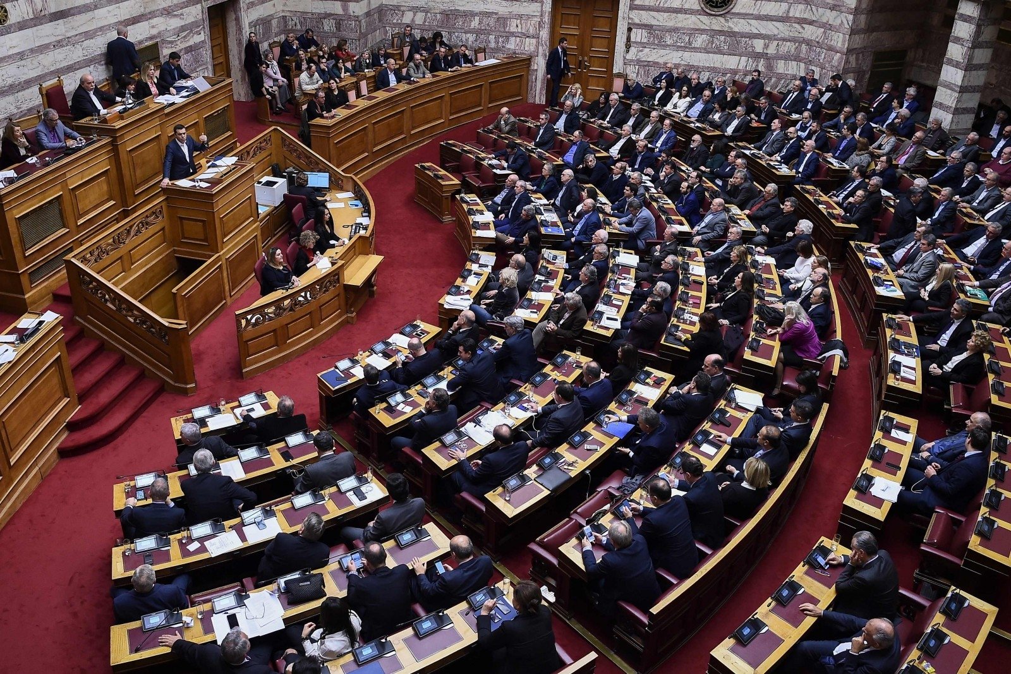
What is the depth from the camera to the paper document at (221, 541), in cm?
719.9
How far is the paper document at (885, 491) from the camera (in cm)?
770.7
